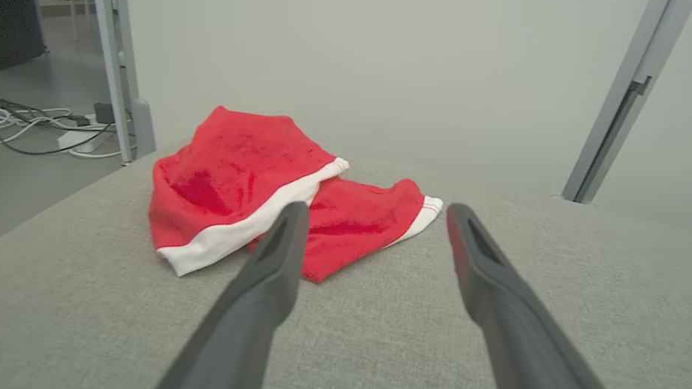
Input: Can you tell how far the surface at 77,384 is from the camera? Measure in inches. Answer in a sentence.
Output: It's about 8 inches away.
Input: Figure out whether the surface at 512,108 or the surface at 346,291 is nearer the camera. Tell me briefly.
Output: Closer: the surface at 346,291
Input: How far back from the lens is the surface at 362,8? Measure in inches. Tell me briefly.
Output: Looks like 26 inches.
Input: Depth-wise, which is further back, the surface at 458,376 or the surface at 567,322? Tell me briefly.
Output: the surface at 567,322
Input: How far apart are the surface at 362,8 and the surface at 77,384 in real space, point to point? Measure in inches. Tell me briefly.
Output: 26 inches
